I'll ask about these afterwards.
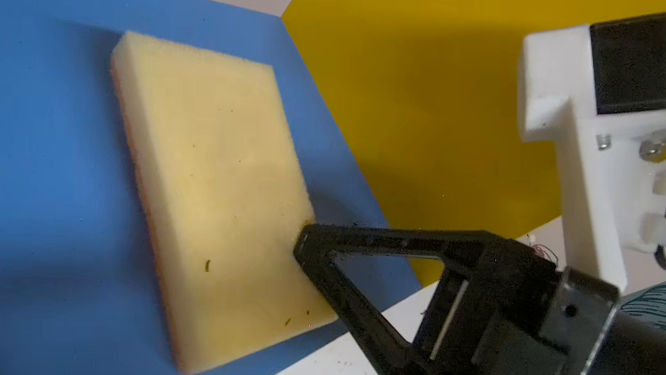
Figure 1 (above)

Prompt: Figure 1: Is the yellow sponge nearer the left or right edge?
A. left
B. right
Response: A

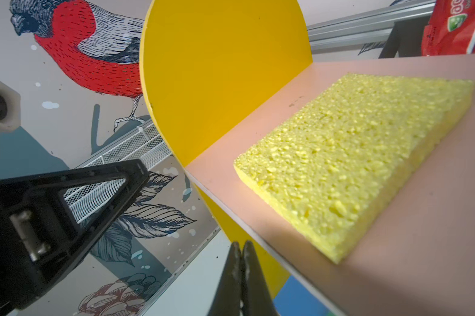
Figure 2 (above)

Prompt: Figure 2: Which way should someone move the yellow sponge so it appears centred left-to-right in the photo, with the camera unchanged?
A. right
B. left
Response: B

